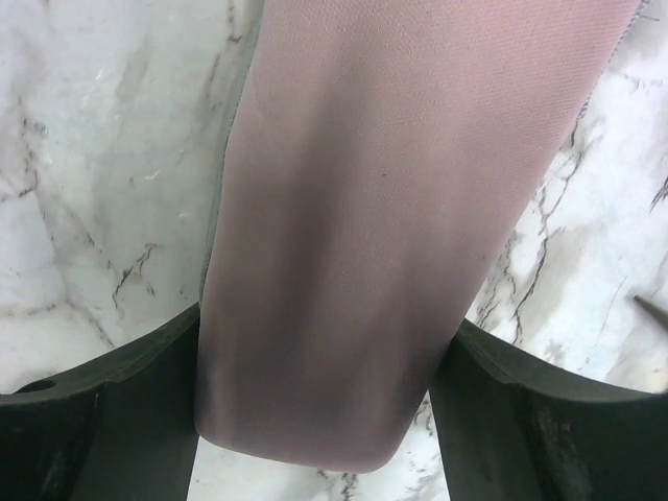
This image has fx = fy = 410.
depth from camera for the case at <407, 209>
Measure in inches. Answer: about 3.3 in
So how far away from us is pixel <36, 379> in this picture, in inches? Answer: about 6.1 in
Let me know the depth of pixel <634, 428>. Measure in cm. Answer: about 4.6 cm
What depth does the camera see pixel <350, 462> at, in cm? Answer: about 12.0 cm
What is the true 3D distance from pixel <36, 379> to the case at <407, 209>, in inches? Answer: about 6.3 in
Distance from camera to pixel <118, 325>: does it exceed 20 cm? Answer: no
